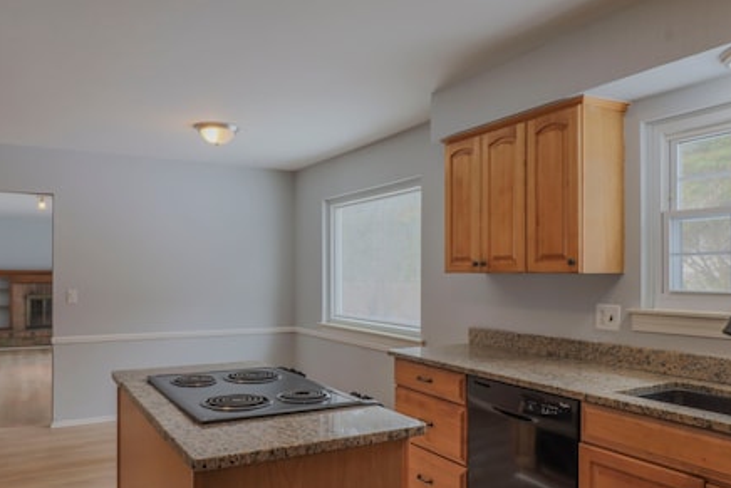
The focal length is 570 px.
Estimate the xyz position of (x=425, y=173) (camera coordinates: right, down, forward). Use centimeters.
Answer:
(41, -49, 410)

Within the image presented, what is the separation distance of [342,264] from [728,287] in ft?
10.8

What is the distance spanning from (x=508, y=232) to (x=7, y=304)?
31.6ft

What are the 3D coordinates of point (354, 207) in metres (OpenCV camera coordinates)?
(-0.11, -0.33, 5.17)

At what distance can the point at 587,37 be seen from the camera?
2548 mm

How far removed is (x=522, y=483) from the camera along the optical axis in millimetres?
2433

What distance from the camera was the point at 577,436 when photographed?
2.21 metres

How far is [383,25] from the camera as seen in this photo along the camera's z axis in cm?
250

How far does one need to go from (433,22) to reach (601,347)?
169 centimetres

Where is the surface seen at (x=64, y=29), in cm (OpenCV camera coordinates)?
(-131, -93, 242)

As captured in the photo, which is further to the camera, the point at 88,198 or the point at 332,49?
the point at 88,198

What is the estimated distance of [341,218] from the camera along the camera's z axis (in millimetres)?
5341

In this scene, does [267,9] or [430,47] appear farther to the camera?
[430,47]

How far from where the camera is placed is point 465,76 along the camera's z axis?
3154 millimetres

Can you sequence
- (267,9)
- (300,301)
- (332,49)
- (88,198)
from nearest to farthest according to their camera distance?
(267,9) < (332,49) < (88,198) < (300,301)

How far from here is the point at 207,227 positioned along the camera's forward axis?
533 cm

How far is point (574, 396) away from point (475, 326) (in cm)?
138

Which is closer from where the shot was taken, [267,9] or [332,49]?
[267,9]

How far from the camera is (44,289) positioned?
9.75 m

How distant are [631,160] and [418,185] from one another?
5.64 ft

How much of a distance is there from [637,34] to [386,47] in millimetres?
1034

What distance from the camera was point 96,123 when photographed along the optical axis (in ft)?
12.8

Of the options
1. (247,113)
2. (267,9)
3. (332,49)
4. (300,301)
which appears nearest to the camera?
(267,9)
